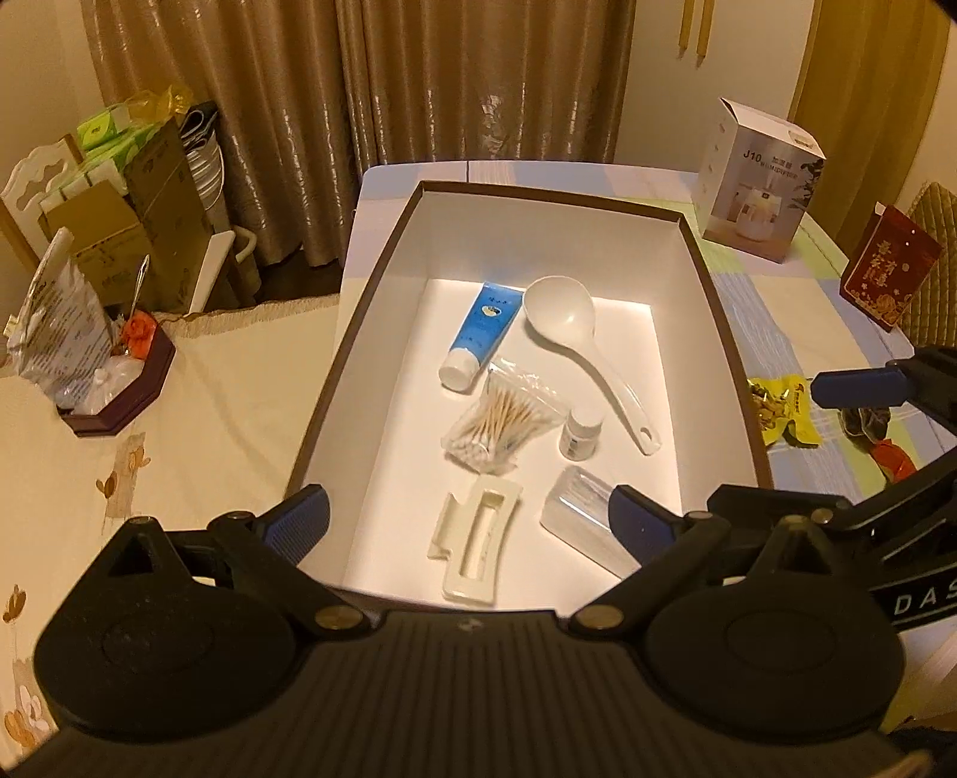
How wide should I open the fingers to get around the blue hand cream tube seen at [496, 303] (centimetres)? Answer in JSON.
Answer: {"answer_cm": 3.6}
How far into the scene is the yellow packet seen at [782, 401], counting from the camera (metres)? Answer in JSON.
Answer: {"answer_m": 0.355}
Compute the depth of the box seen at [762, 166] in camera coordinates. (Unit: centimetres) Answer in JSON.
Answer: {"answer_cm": 42.0}
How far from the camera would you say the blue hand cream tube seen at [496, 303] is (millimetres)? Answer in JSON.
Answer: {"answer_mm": 427}
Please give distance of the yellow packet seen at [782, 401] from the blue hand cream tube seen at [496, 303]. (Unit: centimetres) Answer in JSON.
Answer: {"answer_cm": 30.3}
